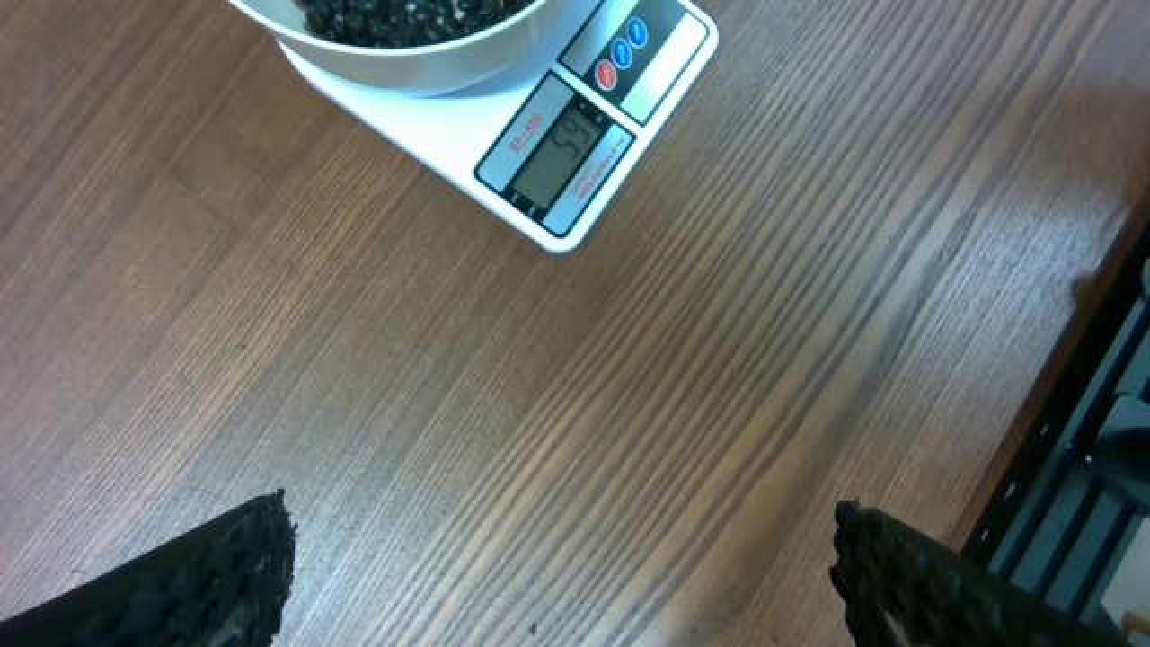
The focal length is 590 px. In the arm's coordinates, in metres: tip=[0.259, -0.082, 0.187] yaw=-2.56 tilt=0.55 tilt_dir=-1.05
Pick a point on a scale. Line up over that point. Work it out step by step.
Scale: at (536, 137)
Spot straight below the gripper: (558, 430)
Gap right in the image ≈ -0.013 m
Gap up in the image ≈ 0.142 m
Image right, in the arm's axes = (cos(yaw), sin(yaw)) = (cos(-2.56), sin(-2.56)) = (-0.836, -0.549)
Image up, in the arm's axes = (-sin(yaw), cos(yaw)) = (0.549, -0.836)
Move = gap right × image right + gap up × image up = -0.013 × (-0.836, -0.549) + 0.142 × (0.549, -0.836) = (0.089, -0.112) m
New position = tip + move = (0.259, -0.082) + (0.089, -0.112) = (0.348, -0.194) m
Length of the move = √(0.089² + (-0.112)²) = 0.143 m
Lined up already (within 0.02 m)? 0.143 ≥ 0.02, so no
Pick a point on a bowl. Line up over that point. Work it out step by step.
Bowl: at (424, 70)
Spot straight below the gripper: (558, 430)
Gap right in the image ≈ -0.053 m
Gap up in the image ≈ 0.139 m
Image right, in the arm's axes = (cos(yaw), sin(yaw)) = (cos(-2.56), sin(-2.56)) = (-0.836, -0.549)
Image up, in the arm's axes = (-sin(yaw), cos(yaw)) = (0.549, -0.836)
Move = gap right × image right + gap up × image up = -0.053 × (-0.836, -0.549) + 0.139 × (0.549, -0.836) = (0.121, -0.087) m
New position = tip + move = (0.259, -0.082) + (0.121, -0.087) = (0.380, -0.169) m
Length of the move = √(0.121² + (-0.087)²) = 0.149 m
Lined up already (within 0.02 m)? 0.149 ≥ 0.02, so no
